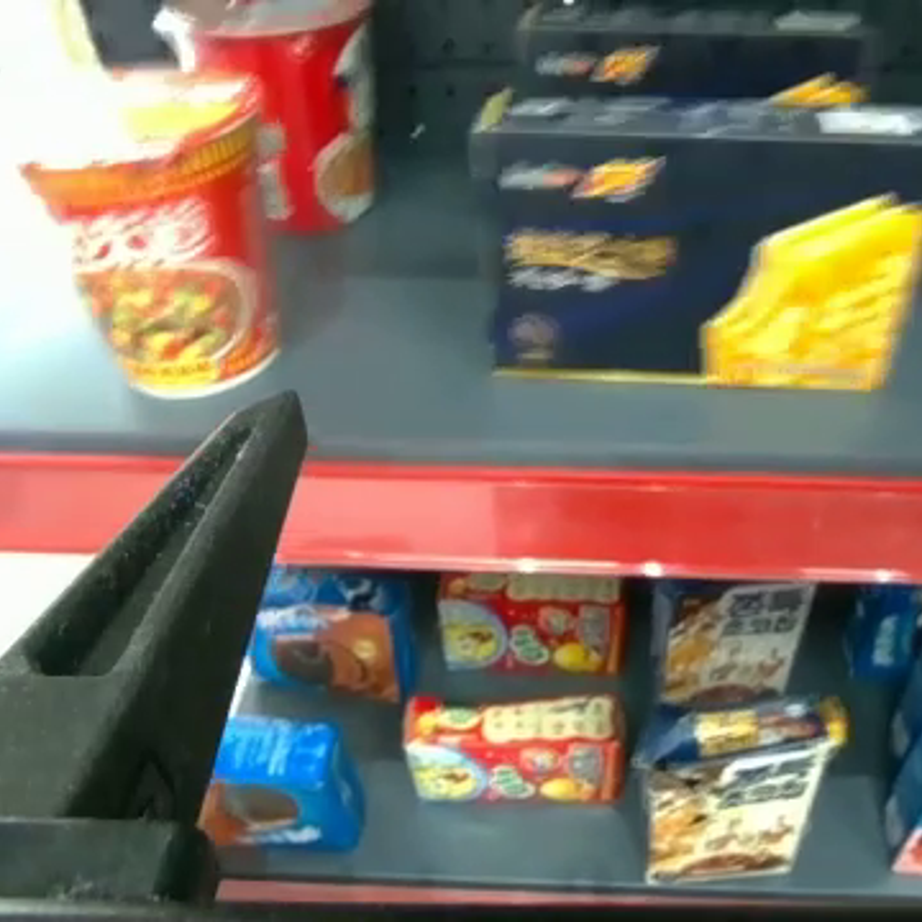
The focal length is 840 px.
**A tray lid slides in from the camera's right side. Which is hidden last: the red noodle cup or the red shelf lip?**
the red noodle cup

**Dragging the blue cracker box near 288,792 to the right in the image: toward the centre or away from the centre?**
toward the centre

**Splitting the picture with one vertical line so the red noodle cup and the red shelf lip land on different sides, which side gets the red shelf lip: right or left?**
right

